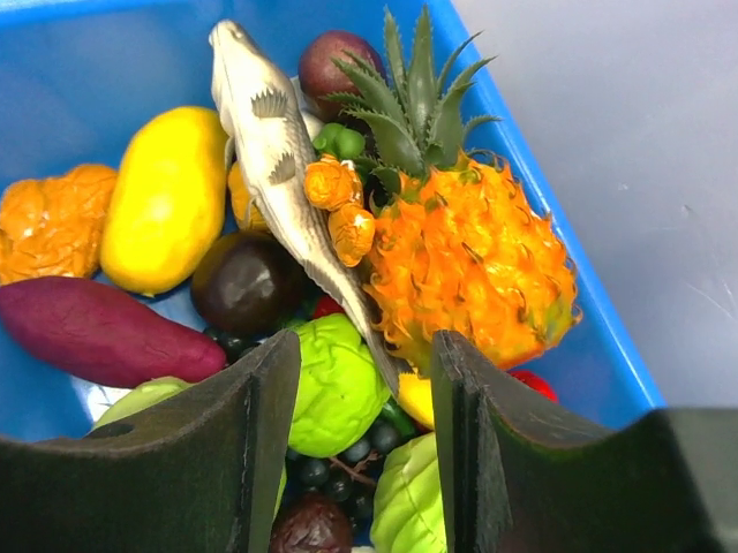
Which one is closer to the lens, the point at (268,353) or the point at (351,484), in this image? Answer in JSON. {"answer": "point at (268,353)"}
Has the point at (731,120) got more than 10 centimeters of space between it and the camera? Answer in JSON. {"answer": true}
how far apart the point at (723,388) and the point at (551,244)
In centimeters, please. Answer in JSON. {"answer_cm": 17.7}
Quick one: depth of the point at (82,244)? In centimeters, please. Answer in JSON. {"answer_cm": 28.9}
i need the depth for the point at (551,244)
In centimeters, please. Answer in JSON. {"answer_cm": 21.9}
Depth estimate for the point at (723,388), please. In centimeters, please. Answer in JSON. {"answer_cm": 29.4}
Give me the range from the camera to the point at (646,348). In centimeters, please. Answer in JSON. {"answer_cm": 33.6}
